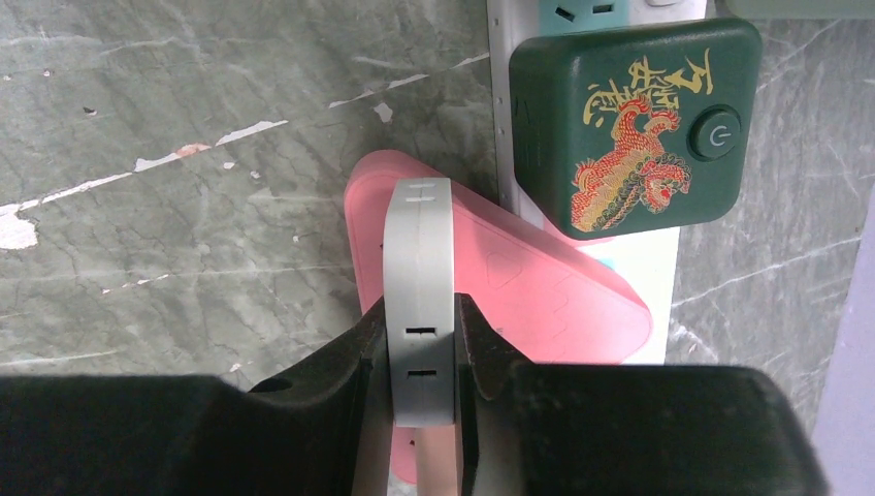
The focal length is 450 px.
the pink slab side-to-side offset	4.9 cm to the right
fingertip plane to the pink slab	1.4 cm
